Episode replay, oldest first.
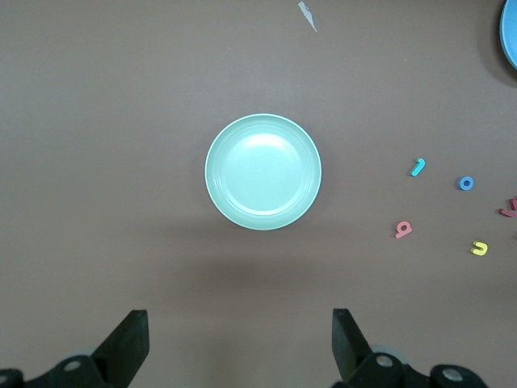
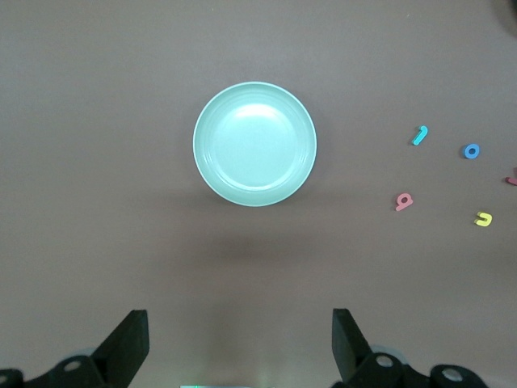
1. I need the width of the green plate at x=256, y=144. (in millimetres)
about 198mm
